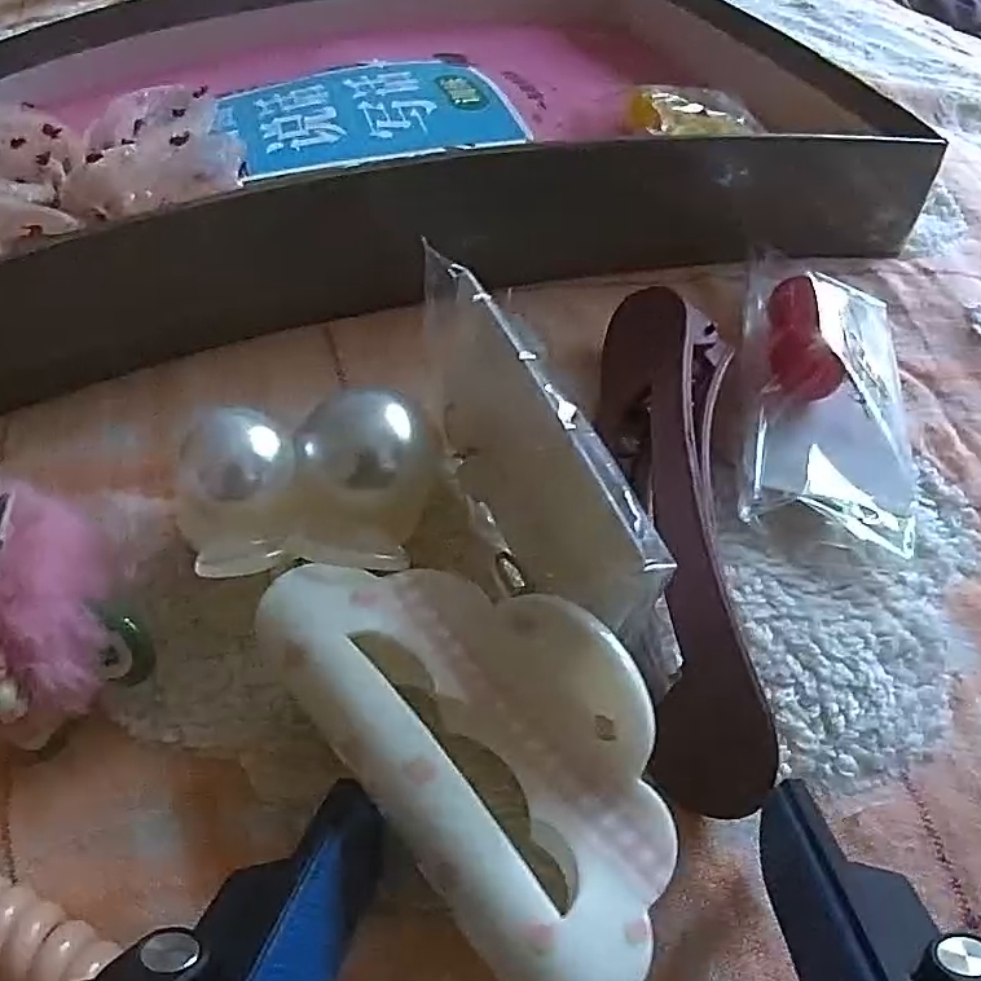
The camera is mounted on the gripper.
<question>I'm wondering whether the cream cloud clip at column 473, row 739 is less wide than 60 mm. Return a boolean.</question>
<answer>True</answer>
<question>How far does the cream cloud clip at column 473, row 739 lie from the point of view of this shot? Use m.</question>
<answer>The depth is 0.103 m.</answer>
